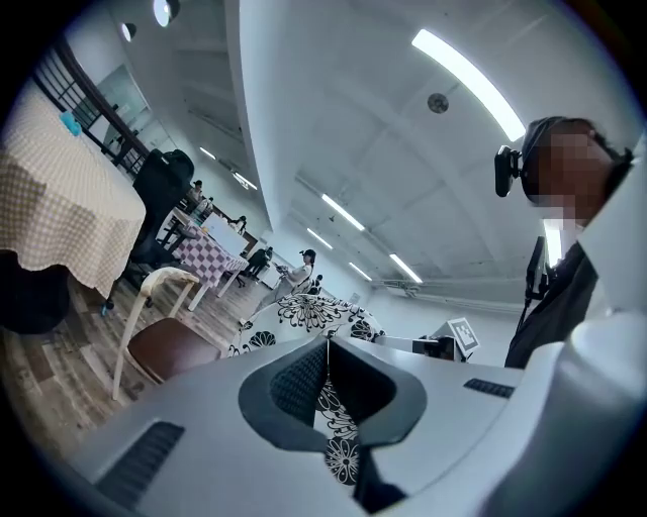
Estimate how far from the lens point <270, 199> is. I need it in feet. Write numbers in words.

Thirteen feet.

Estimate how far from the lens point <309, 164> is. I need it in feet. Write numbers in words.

Twelve feet.

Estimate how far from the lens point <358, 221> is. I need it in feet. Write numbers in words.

Eleven feet.

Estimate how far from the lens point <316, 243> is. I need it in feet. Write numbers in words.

Twenty-one feet.

